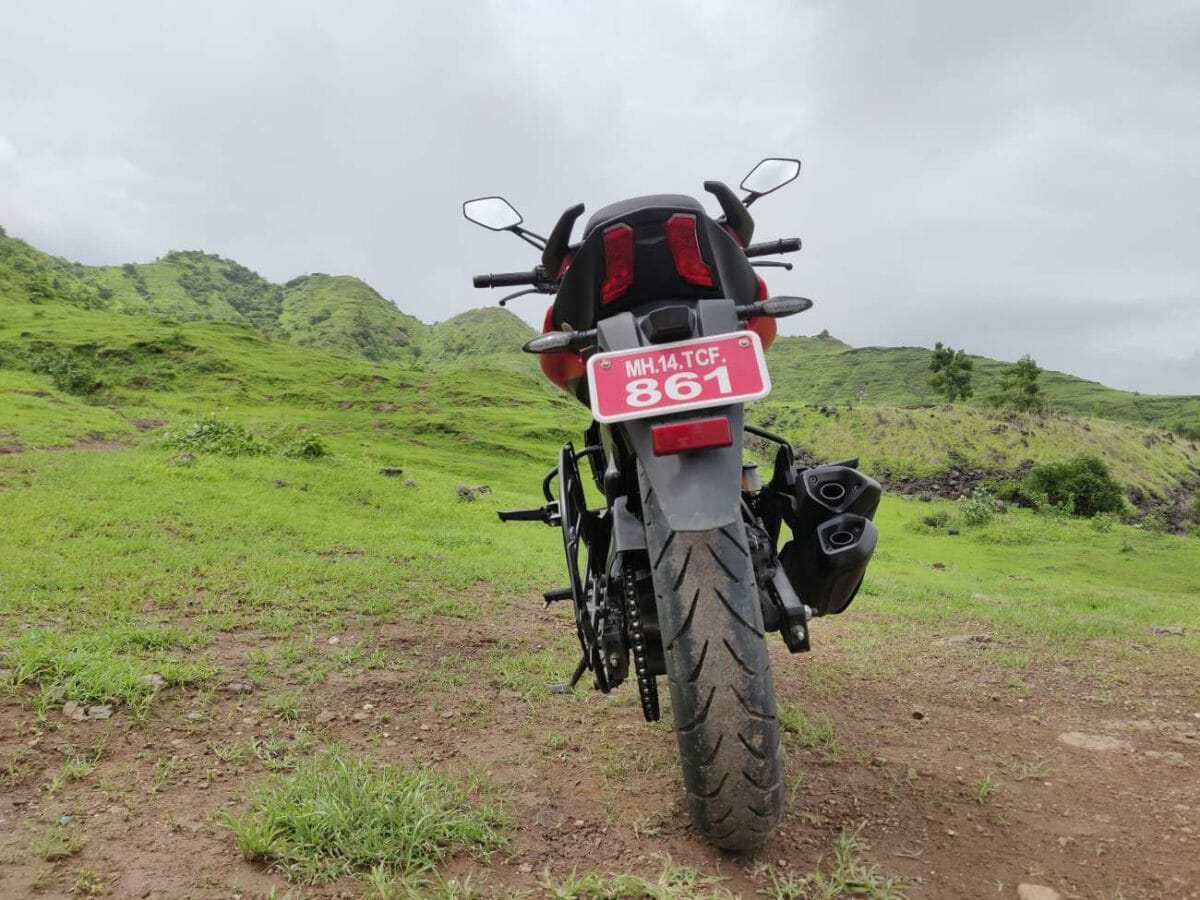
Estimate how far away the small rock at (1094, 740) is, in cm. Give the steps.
Endpoints: (1058, 738), (1130, 748)
Physical span ≈ 32.2 cm
Span in the image = √((1130 − 1058)² + (748 − 738)²) = 73 px
Focal length ≈ 680 px
Distance = focal length × physical span ÷ span in the image = 680 × 32.2 ÷ 73 = 299.9 cm
